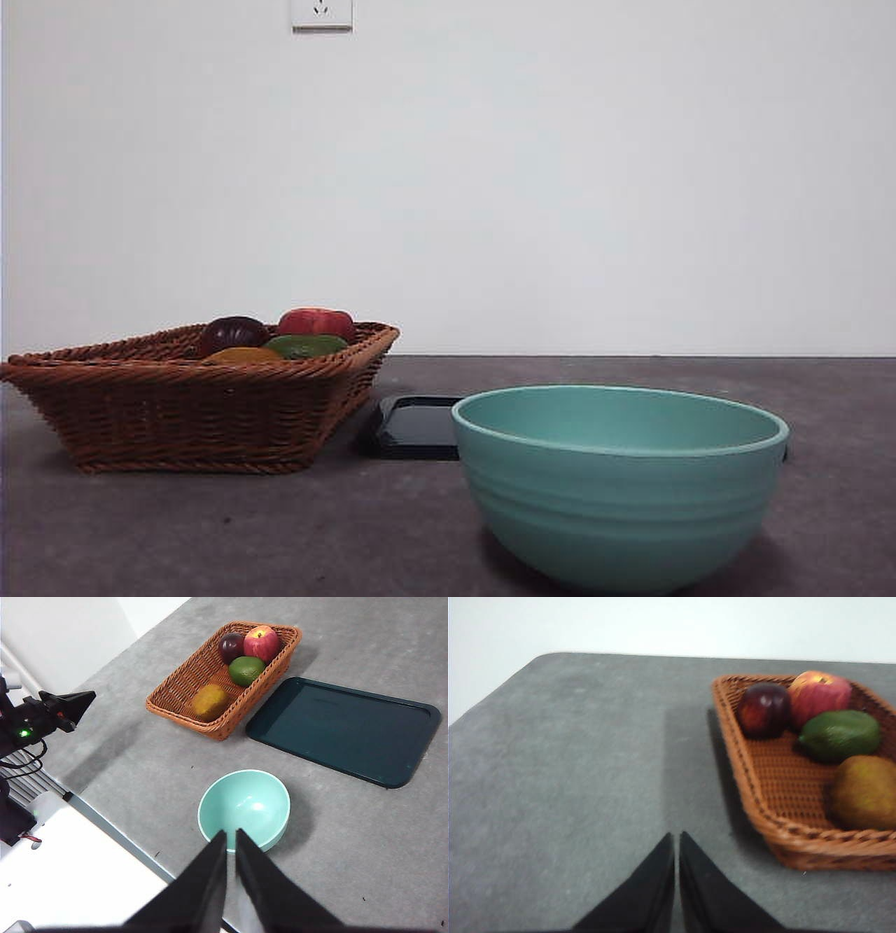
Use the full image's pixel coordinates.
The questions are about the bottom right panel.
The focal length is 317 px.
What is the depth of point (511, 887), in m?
0.22
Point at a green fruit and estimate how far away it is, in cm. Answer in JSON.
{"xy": [839, 735], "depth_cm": 31.7}
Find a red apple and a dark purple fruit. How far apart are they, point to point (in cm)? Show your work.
Red apple: at (818, 698), depth ≈ 35.5 cm
Dark purple fruit: at (764, 709), depth ≈ 35.4 cm
Gap across the image ≈ 6.1 cm
Depth gap = 35.5 − 35.4 = 0.1 cm
Total distance = √(gap across the image² + depth gap²) = √(6.1² + 0.1²) = 6.1 cm
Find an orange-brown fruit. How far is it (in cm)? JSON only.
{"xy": [867, 791], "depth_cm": 24.2}
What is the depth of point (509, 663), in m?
0.69
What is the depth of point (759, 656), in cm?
69.9
